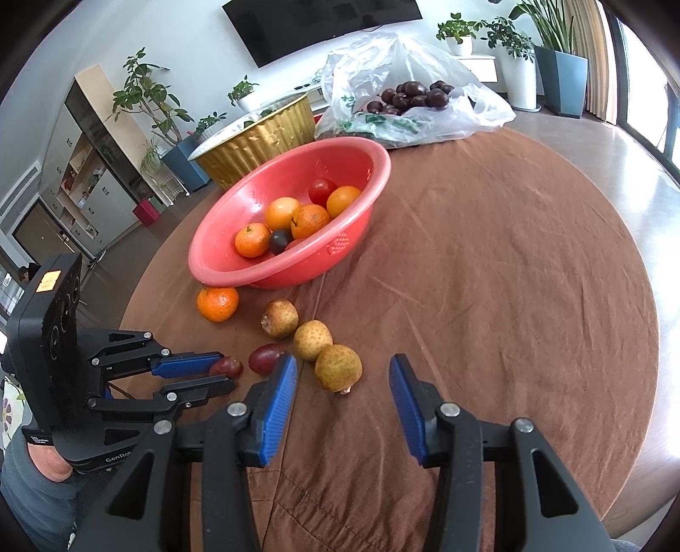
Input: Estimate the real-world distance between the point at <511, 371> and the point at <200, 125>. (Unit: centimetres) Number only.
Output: 248.5
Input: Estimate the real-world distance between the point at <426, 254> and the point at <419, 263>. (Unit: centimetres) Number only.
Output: 1.1
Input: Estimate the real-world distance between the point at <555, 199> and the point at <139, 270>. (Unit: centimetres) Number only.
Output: 253.9
